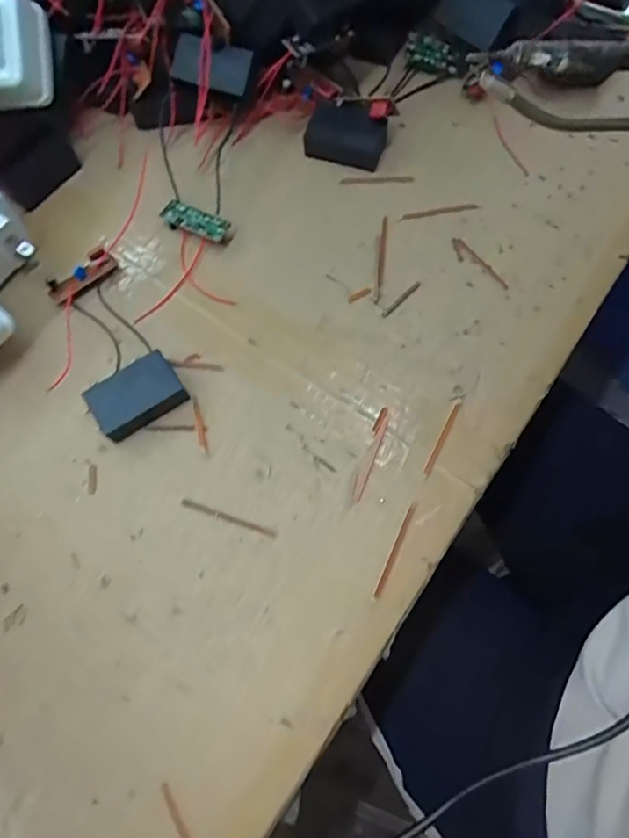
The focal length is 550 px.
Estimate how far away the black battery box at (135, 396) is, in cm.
29.9
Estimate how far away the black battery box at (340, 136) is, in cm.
35.0
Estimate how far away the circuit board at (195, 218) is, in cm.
33.6
